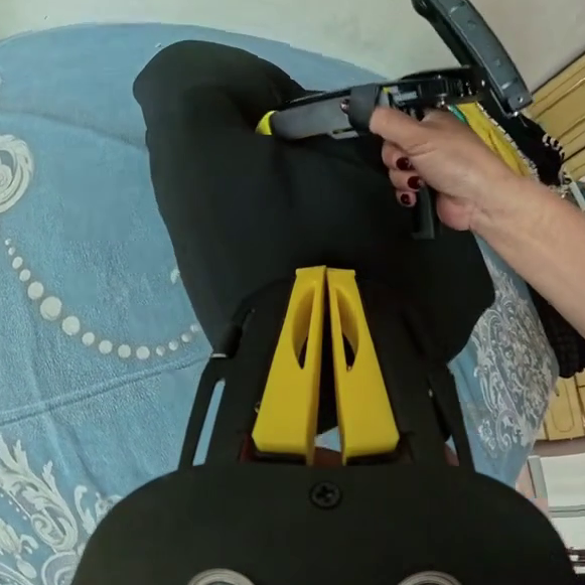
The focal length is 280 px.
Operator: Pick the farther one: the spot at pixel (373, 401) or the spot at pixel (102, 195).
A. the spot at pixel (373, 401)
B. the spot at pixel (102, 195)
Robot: B
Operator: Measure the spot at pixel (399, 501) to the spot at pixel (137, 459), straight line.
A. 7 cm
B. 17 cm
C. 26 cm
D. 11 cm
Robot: C
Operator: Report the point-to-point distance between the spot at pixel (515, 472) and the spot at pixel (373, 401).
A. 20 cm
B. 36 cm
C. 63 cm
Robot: C
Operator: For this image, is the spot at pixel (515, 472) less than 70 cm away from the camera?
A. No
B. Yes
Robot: B
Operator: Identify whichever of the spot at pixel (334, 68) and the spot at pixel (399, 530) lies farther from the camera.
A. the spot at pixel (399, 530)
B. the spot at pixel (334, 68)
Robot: B
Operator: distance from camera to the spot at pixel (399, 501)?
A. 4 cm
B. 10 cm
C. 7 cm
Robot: A
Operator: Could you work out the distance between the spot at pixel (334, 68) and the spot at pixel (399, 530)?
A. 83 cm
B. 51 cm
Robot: A
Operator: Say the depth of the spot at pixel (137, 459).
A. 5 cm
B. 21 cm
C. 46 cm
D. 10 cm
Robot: B
